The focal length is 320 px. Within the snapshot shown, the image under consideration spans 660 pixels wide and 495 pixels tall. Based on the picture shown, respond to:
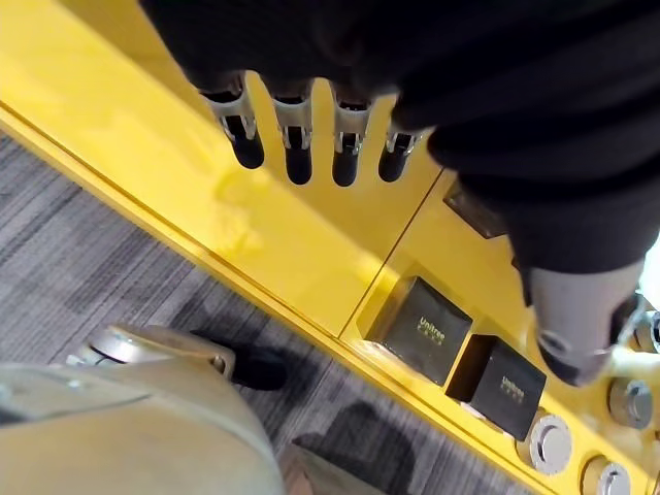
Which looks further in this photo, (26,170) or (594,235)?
(26,170)

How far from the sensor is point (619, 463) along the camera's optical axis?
537mm

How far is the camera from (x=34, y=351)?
0.46 m

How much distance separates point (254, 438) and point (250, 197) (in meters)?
0.29

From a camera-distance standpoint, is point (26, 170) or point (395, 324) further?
point (26, 170)

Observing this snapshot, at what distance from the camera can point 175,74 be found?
1.271 ft

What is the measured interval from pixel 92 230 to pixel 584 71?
0.62 m

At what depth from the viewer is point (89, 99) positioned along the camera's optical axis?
13.73 inches

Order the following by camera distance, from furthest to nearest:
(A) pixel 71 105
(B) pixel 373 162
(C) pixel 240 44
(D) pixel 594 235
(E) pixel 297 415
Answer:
(E) pixel 297 415 → (B) pixel 373 162 → (A) pixel 71 105 → (D) pixel 594 235 → (C) pixel 240 44

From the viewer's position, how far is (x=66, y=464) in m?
0.10

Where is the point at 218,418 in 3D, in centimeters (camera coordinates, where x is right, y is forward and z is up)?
(-6.6, 17.8, -8.4)

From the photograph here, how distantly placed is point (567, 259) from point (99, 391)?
208 millimetres

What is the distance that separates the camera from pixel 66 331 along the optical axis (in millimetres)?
481

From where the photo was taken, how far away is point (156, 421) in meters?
0.15

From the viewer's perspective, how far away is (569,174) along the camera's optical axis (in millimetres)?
89

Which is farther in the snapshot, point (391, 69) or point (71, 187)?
point (71, 187)

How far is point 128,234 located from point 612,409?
2.843 ft

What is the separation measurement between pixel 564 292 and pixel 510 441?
43.0 cm

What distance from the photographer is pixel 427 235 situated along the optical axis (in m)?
0.48

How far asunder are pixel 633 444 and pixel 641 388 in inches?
3.94

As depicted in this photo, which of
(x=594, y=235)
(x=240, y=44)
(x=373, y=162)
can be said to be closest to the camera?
(x=240, y=44)

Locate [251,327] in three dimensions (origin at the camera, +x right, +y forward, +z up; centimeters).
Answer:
(-15.3, 57.3, -10.9)

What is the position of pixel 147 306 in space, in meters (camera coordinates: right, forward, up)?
(-0.305, 0.522, -0.065)
